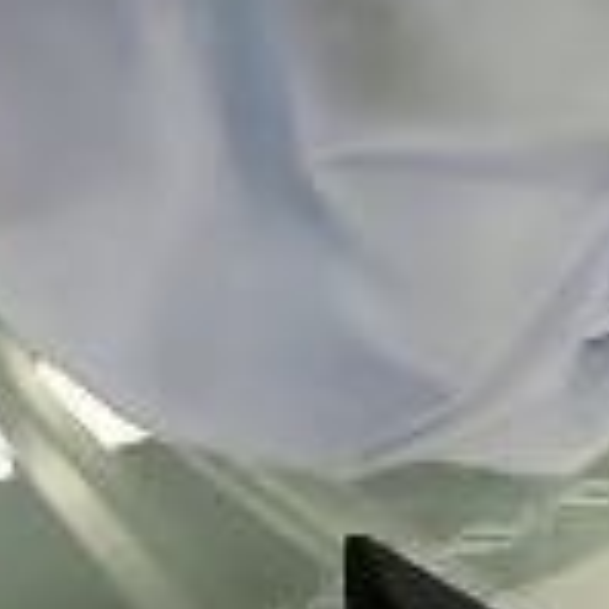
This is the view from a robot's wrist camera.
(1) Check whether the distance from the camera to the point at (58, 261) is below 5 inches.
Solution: No
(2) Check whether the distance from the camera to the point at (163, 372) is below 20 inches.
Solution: Yes
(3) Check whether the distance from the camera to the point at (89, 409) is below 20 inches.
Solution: Yes
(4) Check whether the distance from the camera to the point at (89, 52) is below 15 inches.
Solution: Yes
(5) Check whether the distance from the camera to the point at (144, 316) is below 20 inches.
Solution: Yes
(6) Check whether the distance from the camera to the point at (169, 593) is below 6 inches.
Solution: No
